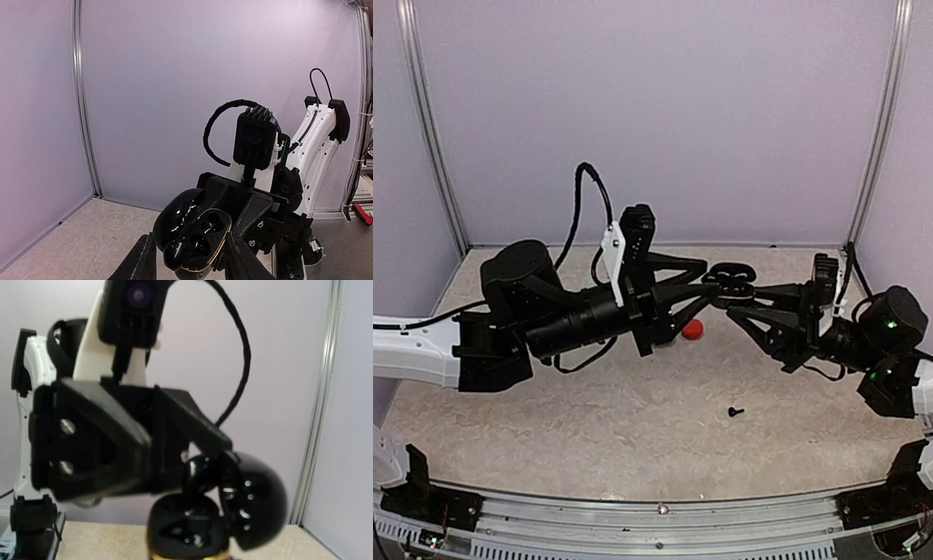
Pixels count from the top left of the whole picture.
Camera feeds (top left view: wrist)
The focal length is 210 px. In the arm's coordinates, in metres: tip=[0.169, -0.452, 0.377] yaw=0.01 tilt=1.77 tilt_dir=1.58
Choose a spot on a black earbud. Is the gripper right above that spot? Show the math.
Black earbud: at (175, 251)
Going straight down, the gripper lands at: (190, 260)
Offset right in the image: about -0.007 m
Offset up in the image: about 0.001 m
Image right, in the arm's axes = (cos(yaw), sin(yaw)) = (cos(0.01), sin(0.01)) = (1.000, 0.010)
Image up, in the arm's axes = (-sin(yaw), cos(yaw)) = (-0.010, 1.000)
Move = offset right * image right + offset up * image up = -0.007 * (1.000, 0.010) + 0.001 * (-0.010, 1.000) = (-0.007, 0.001) m
New position = tip + move = (0.169, -0.452) + (-0.007, 0.001) = (0.162, -0.451) m
Distance to move = sqrt((-0.007)^2 + 0.001^2) = 0.007 m
Lined up (within 0.02 m)? 0.007 < 0.02, so yes
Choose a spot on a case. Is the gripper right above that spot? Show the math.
Case: at (205, 231)
Going straight down, the gripper lands at: (190, 260)
Offset right in the image: about 0.009 m
Offset up in the image: about 0.023 m
Image right, in the arm's axes = (cos(yaw), sin(yaw)) = (cos(0.01), sin(0.01)) = (1.000, 0.010)
Image up, in the arm's axes = (-sin(yaw), cos(yaw)) = (-0.010, 1.000)
Move = offset right * image right + offset up * image up = 0.009 * (1.000, 0.010) + 0.023 * (-0.010, 1.000) = (0.009, 0.023) m
New position = tip + move = (0.169, -0.452) + (0.009, 0.023) = (0.178, -0.429) m
Distance to move = sqrt(0.009^2 + 0.023^2) = 0.025 m
Lined up (within 0.02 m)? 0.025 >= 0.02, so no
